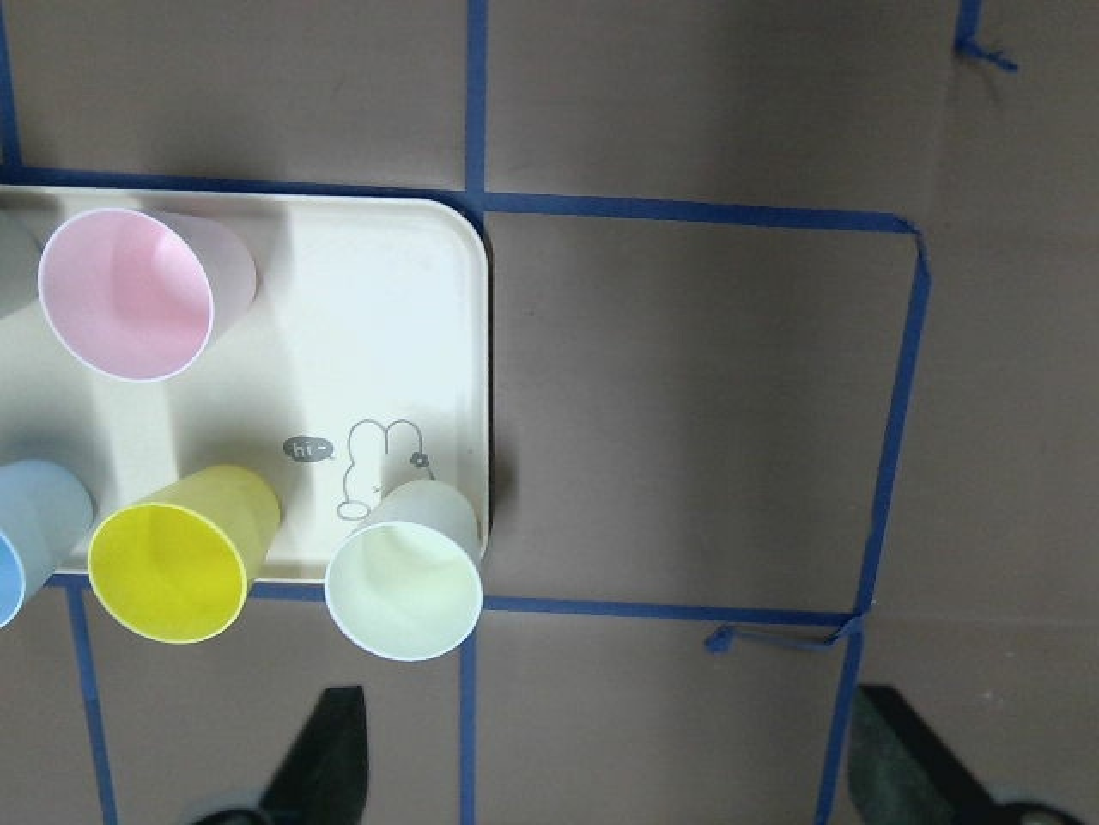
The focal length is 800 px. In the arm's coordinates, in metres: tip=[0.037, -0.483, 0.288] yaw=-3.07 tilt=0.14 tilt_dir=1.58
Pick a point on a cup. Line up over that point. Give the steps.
Cup: at (174, 559)
Where the gripper would land: (583, 386)
Offset right in the picture: about -0.224 m
Offset up in the picture: about -0.084 m
Picture right, in the arm's axes = (cos(yaw), sin(yaw)) = (cos(-3.07), sin(-3.07)) = (-0.997, -0.072)
Picture up, in the arm's axes = (-sin(yaw), cos(yaw)) = (0.072, -0.997)
Move = offset right * picture right + offset up * picture up = -0.224 * (-0.997, -0.072) + (-0.084) * (0.072, -0.997) = (0.217, 0.100) m
New position = tip + move = (0.037, -0.483) + (0.217, 0.100) = (0.254, -0.383) m
Length of the move = sqrt(0.217^2 + 0.100^2) = 0.239 m
Lined up to begin with (within 0.02 m)? 0.239 >= 0.02, so no
